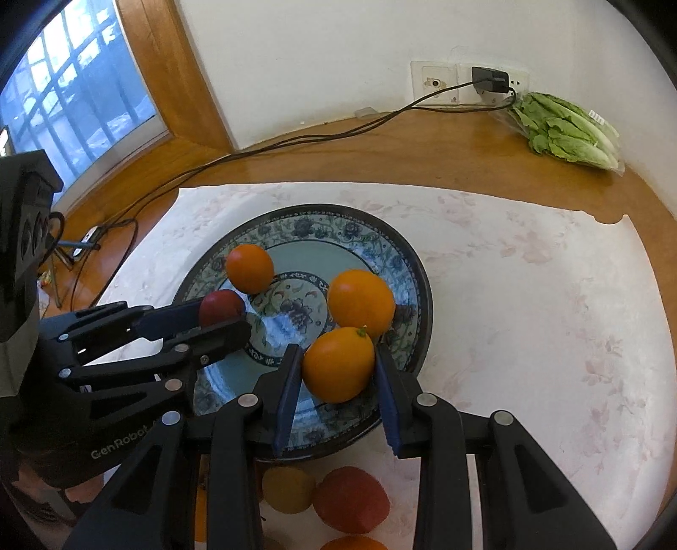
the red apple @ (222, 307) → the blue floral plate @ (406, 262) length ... 11.3 cm.
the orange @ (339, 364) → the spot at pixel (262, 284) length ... 8.8 cm.
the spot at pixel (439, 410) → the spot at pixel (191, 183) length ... 46.0 cm.
